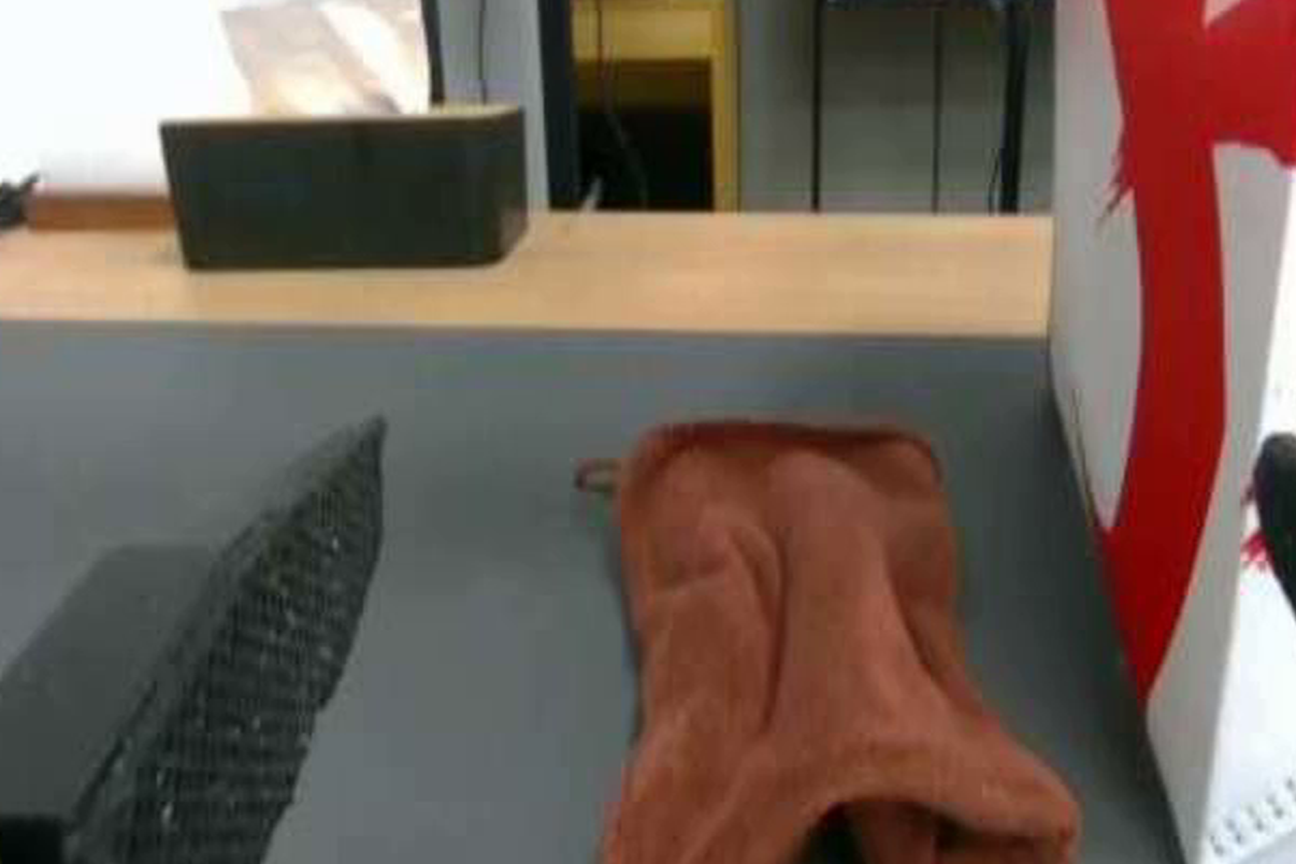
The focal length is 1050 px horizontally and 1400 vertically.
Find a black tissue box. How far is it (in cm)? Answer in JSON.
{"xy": [269, 188], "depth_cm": 73.3}
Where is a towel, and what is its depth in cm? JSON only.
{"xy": [807, 693], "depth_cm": 24.7}
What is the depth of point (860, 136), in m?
2.66
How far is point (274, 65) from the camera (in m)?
0.73
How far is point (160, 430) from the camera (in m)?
0.49
